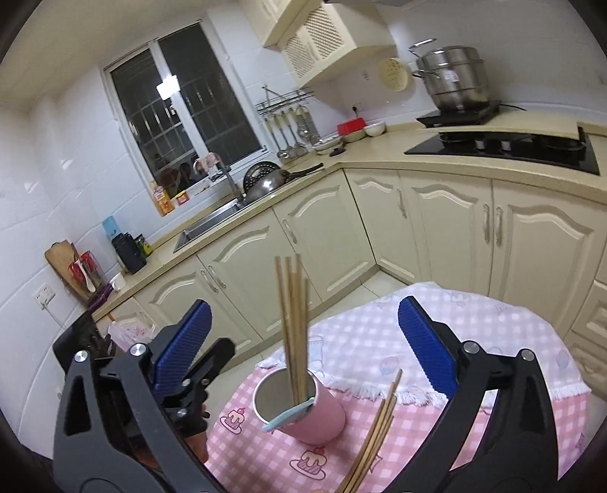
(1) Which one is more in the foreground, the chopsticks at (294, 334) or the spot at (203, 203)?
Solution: the chopsticks at (294, 334)
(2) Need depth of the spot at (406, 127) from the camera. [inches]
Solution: 52.0 in
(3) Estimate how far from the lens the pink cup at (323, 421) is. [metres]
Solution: 0.198 m
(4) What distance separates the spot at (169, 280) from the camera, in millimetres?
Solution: 993 mm
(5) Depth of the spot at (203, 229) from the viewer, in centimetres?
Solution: 128.1 cm
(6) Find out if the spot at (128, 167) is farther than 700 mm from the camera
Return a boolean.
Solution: true
